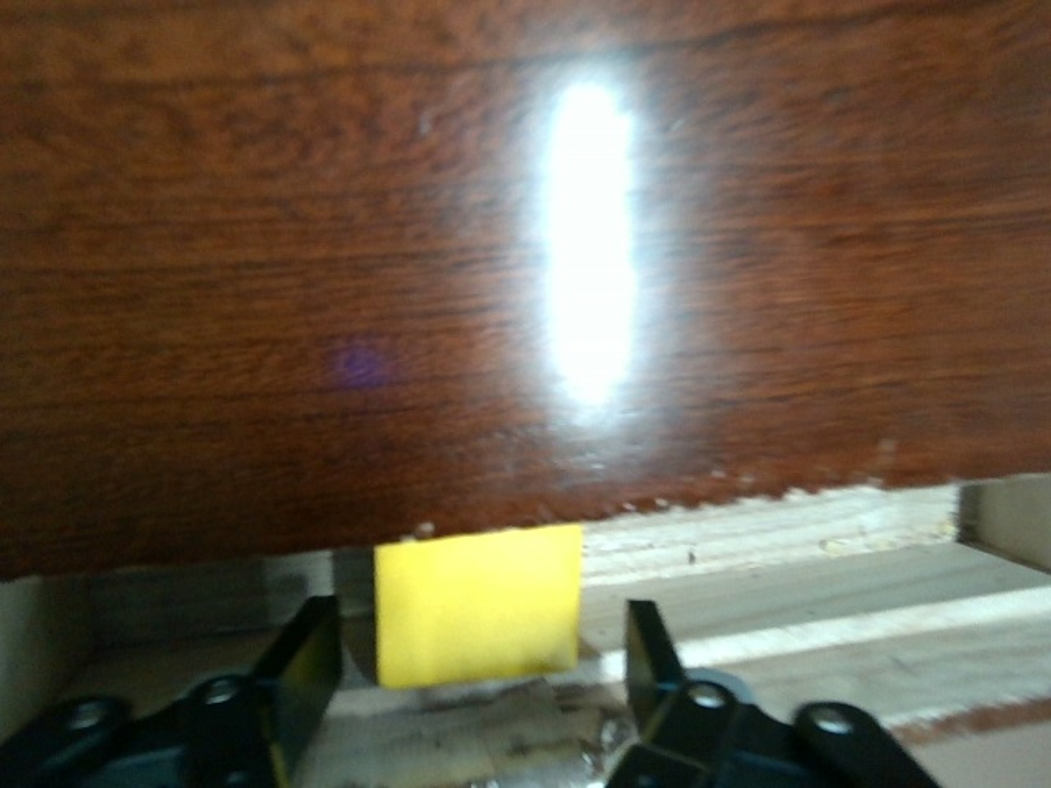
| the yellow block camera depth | 0.154 m |
